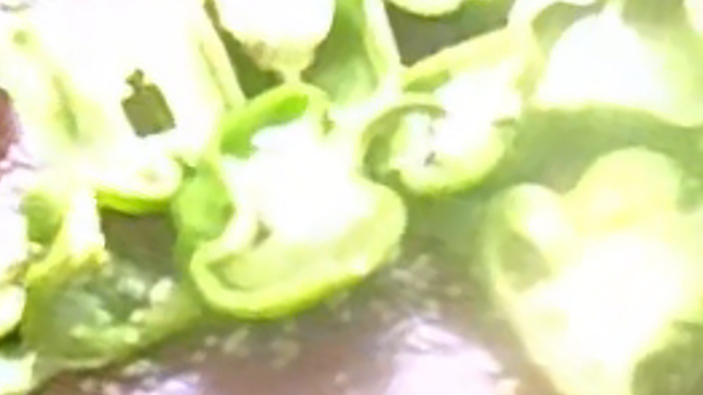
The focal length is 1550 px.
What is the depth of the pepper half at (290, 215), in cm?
47.5
